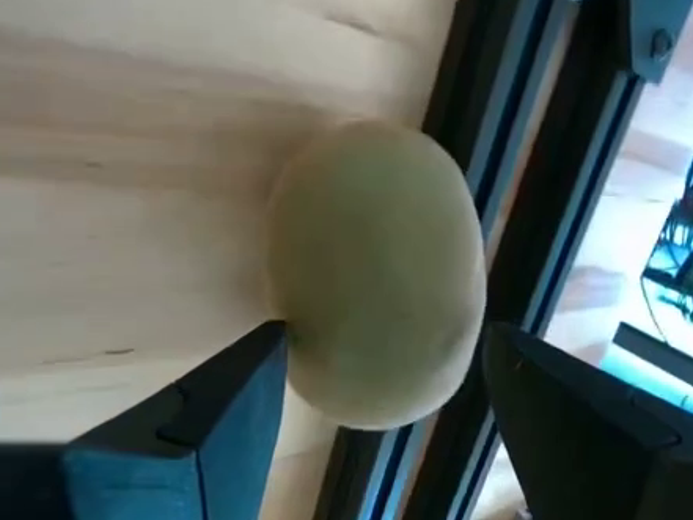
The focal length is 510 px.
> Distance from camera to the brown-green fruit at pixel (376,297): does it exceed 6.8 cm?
yep
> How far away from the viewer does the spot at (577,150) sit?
It's 16.9 cm away.
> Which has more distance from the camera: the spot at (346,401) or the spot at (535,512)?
The spot at (346,401) is the more distant one.
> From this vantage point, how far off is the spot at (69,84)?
Around 9.5 cm.
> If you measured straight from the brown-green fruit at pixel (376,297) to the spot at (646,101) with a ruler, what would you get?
Around 18.1 cm, point to point.
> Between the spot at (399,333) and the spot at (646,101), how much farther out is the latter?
Just about 11.1 cm.
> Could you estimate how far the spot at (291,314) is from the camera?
I'd estimate 11.1 cm.
